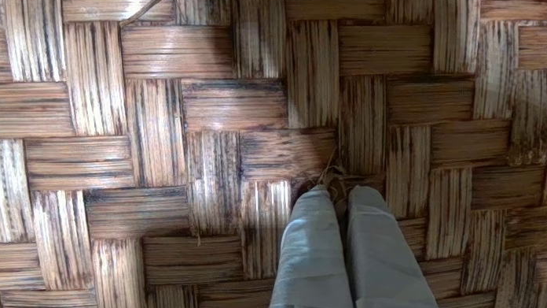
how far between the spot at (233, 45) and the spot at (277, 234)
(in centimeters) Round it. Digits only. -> 5
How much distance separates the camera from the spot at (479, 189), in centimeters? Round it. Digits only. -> 14
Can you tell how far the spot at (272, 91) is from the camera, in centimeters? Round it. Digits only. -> 12
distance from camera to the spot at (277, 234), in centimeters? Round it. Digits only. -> 13
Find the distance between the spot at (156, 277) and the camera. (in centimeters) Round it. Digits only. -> 13
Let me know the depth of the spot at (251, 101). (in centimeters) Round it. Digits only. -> 12
